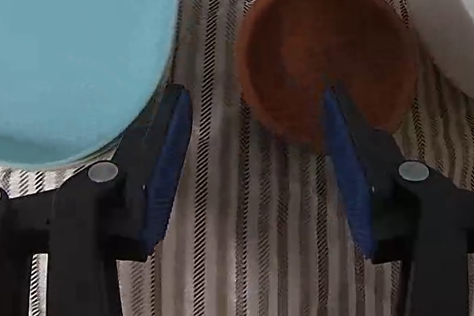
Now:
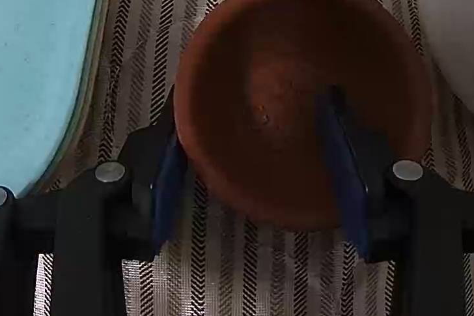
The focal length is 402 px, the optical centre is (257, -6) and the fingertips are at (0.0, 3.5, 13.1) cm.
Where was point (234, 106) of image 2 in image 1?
[270, 72]
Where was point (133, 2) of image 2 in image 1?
out of view
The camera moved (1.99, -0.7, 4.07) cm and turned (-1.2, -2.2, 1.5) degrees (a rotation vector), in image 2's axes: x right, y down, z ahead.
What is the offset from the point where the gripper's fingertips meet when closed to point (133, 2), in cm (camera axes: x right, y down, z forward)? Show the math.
Same point in image 1: out of view, so can't triangulate
Depth by eye ≈ 14.1 cm
Right of the camera ≈ -4.5 cm
Down from the camera ≈ 0.3 cm
Offset = (right, down, depth) - fingertips = (-4.5, 0.3, 14.1) - (0.0, 3.5, 13.1) = (-4.5, -3.2, 1.0) cm
Between the fingers? no
